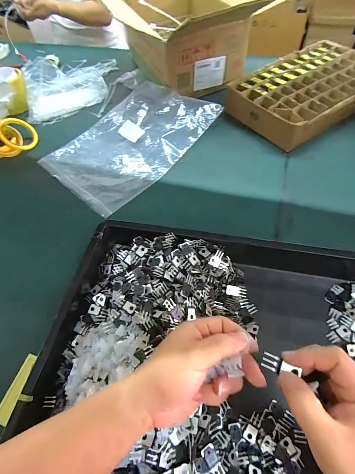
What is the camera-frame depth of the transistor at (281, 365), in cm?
24.0
